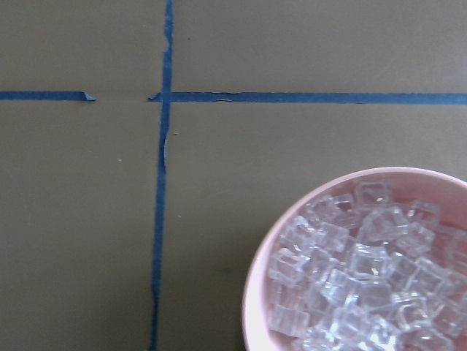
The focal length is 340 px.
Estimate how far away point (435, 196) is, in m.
0.261
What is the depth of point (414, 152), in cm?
32.1
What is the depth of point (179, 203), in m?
0.343
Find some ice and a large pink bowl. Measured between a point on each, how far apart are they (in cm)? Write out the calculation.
Ice: at (368, 259), depth ≈ 27.0 cm
Large pink bowl: at (412, 183), depth ≈ 25.0 cm
Gap in the image plane ≈ 6.7 cm
Depth gap = 27.0 − 25.0 = 2.0 cm
Distance = √(gap in the image plane² + depth gap²) = √(6.7² + 2.0²) = 7.0 cm
